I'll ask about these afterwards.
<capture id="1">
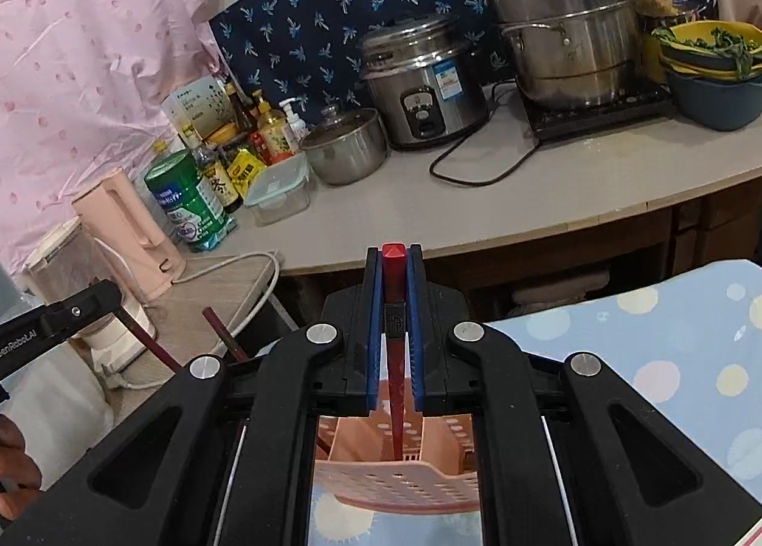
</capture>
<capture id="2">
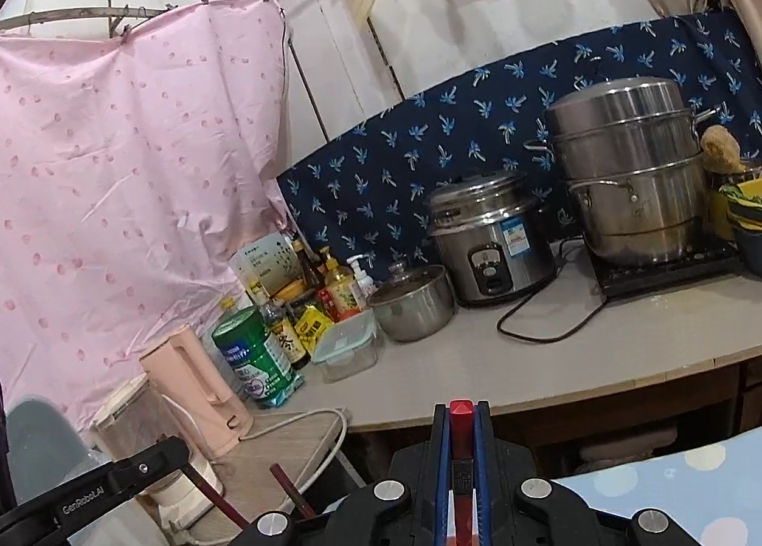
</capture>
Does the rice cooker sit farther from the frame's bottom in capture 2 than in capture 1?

no

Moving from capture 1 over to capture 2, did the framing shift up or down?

up

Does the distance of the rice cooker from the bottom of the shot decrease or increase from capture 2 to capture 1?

increase

